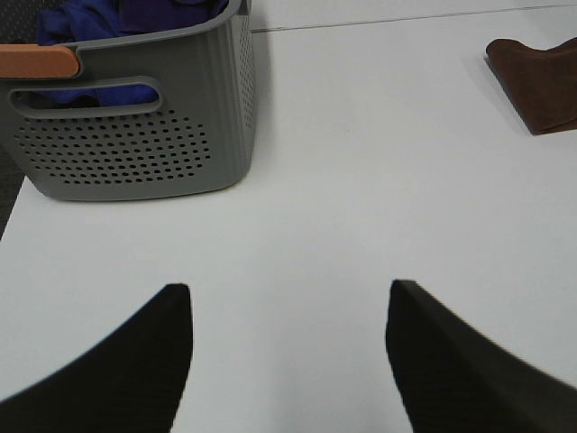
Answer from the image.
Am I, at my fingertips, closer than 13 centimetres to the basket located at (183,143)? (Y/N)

N

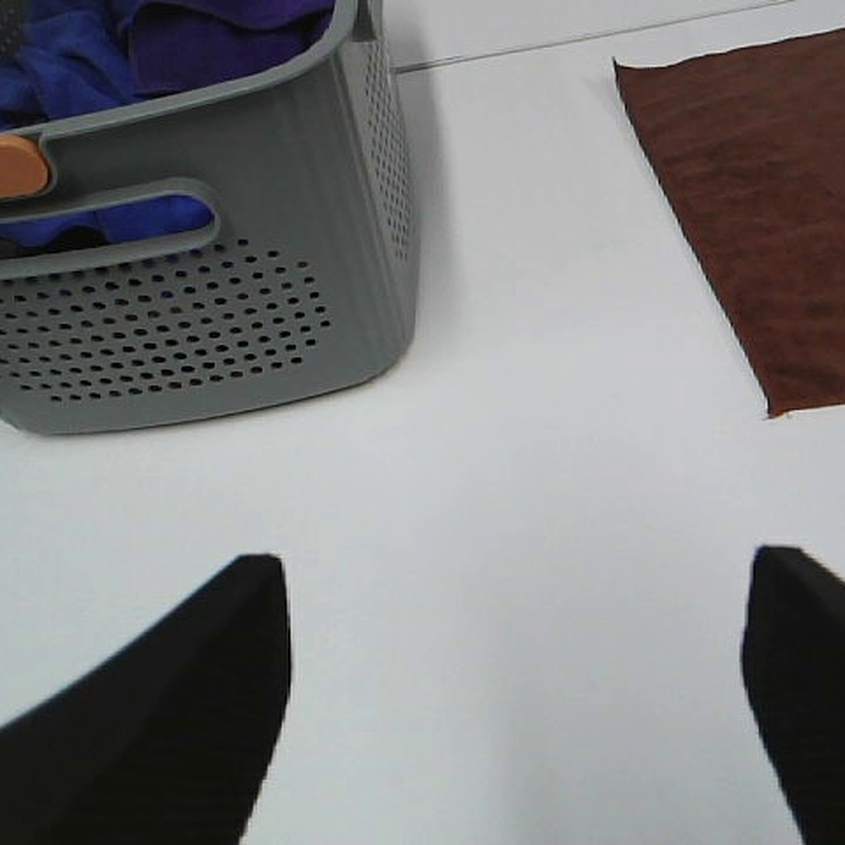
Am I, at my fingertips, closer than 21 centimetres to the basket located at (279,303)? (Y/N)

N

